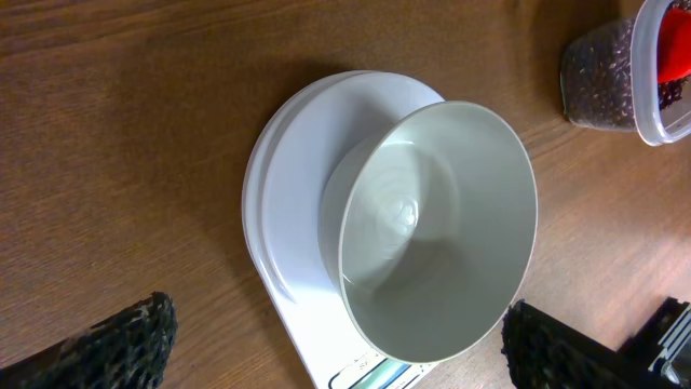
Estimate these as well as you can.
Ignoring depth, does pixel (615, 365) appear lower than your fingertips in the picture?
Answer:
yes
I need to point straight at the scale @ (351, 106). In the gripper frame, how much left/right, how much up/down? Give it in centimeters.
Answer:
0.4 cm right, then 3.4 cm up
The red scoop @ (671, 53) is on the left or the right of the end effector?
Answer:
right
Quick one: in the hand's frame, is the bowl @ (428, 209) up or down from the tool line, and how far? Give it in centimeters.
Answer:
2.6 cm down
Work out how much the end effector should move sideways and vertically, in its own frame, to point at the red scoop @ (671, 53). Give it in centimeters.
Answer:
28.1 cm right, then 5.0 cm up
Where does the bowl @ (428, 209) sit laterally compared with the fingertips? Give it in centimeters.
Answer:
4.9 cm right
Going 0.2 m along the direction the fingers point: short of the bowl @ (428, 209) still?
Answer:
no
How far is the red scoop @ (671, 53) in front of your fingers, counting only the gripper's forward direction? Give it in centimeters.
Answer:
25.3 cm
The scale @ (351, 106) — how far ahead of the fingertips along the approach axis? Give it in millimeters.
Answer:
109 mm
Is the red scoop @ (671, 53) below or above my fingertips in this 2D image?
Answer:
above
